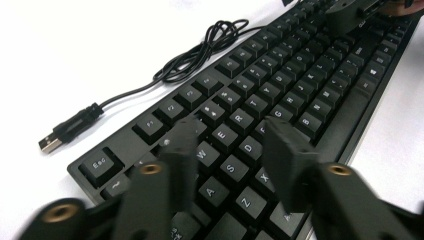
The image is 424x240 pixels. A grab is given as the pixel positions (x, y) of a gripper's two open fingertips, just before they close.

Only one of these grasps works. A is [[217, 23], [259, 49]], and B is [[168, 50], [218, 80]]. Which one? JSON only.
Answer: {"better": "B", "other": "off_balance"}

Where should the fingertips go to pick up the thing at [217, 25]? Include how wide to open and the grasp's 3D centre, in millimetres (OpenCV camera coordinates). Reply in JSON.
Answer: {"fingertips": [[165, 61], [198, 84]], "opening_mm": 44, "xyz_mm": [-29, -44, 201]}

